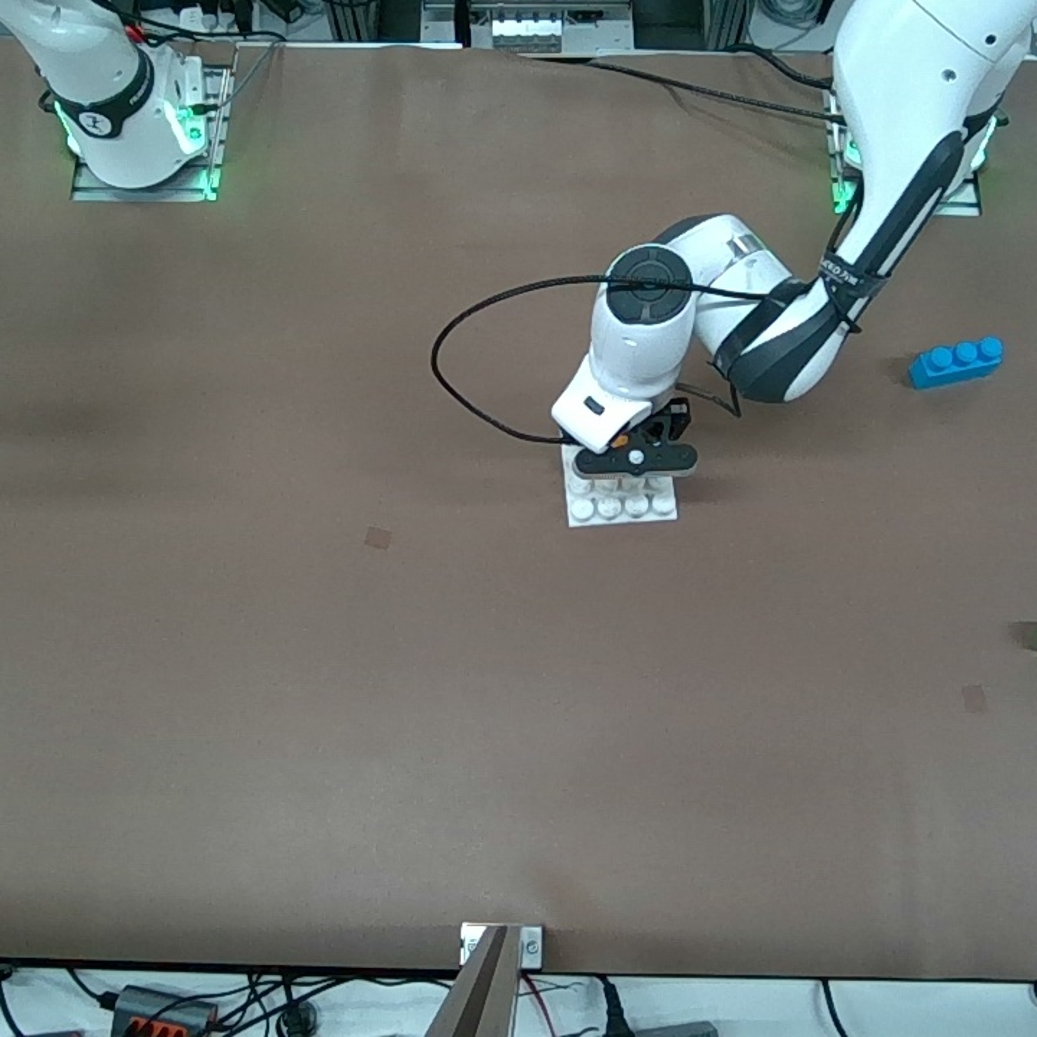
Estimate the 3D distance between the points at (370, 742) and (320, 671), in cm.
9.9
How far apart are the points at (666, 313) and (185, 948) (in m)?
0.790
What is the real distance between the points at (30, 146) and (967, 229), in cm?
126.8
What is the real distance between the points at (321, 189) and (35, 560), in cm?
60.3
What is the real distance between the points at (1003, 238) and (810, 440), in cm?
40.4
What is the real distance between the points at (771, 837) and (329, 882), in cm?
47.0
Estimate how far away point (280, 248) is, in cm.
123.9
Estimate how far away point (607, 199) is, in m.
1.258
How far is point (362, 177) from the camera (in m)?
1.275
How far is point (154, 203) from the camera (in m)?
1.266
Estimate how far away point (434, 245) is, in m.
1.236
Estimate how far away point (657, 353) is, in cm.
78.6
